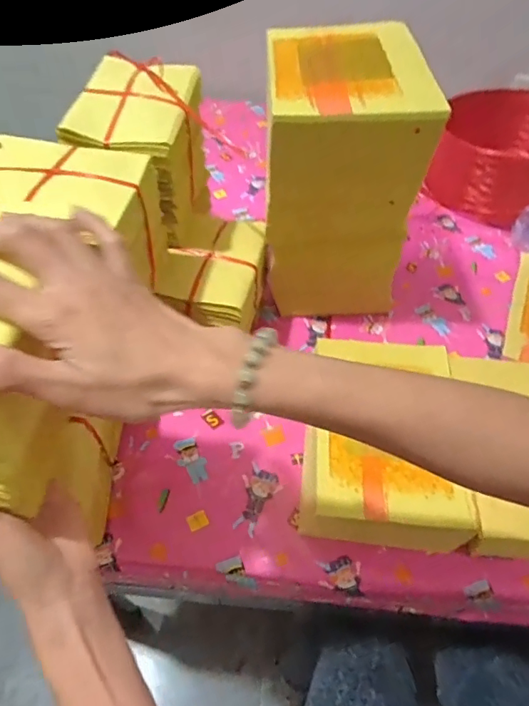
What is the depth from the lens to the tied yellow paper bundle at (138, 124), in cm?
57.7
